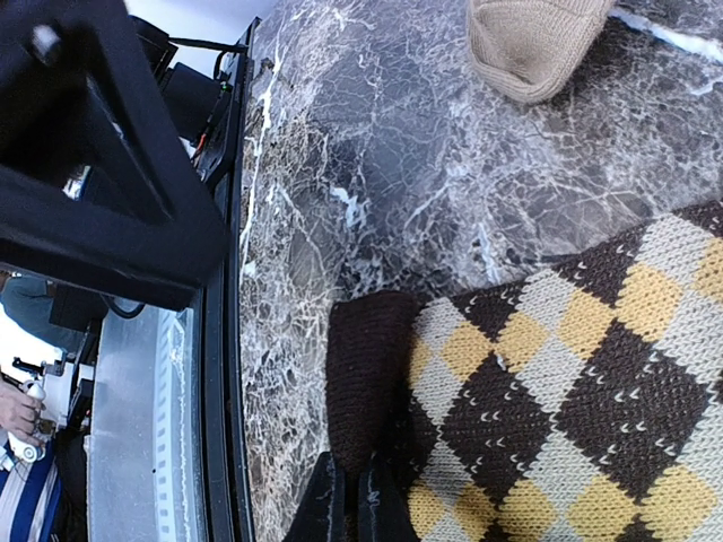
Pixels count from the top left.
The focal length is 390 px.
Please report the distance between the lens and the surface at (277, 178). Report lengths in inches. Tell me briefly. It's 7.9 in away.
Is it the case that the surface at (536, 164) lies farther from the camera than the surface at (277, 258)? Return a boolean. False
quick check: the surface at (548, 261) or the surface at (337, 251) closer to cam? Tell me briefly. Looks like the surface at (548, 261).
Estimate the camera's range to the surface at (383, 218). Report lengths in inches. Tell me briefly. About 5.1 in from the camera.
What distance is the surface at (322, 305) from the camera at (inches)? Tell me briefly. 5.5 in from the camera.
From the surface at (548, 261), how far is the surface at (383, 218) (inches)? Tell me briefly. Approximately 2.4 in.
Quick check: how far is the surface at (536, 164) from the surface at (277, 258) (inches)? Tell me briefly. The distance is about 4.7 in.
